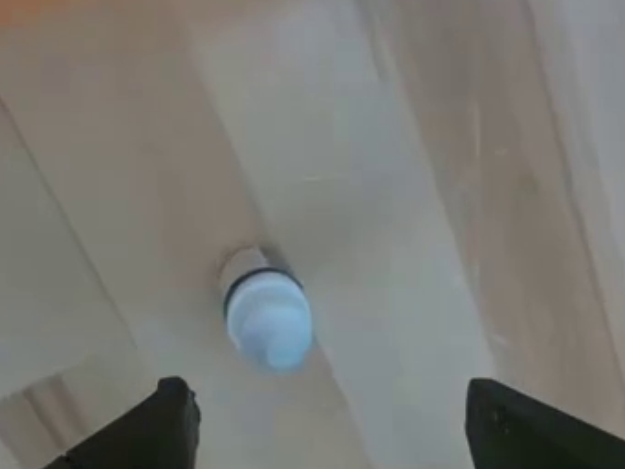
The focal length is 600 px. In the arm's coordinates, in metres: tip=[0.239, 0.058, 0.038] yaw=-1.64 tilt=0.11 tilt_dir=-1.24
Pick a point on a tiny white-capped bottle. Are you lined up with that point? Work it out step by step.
Tiny white-capped bottle: pixel (266, 308)
Spot straight below the gripper: (311, 342)
Error right in the image: about -0.011 m
Error up in the image: about 0.008 m
Image right, in the arm's axes = (cos(yaw), sin(yaw)) = (cos(-1.64), sin(-1.64)) = (-0.069, -0.998)
Image up, in the arm's axes = (-sin(yaw), cos(yaw)) = (0.998, -0.069)
Move = error right * image right + error up * image up = -0.011 * (-0.069, -0.998) + 0.008 * (0.998, -0.069) = (0.009, 0.010) m
Target = tip + move = (0.239, 0.058) + (0.009, 0.010) = (0.248, 0.068) m
Length of the move = sqrt(0.009^2 + 0.010^2) = 0.013 m
Lined up (within 0.02 m)? 0.013 < 0.02, so yes
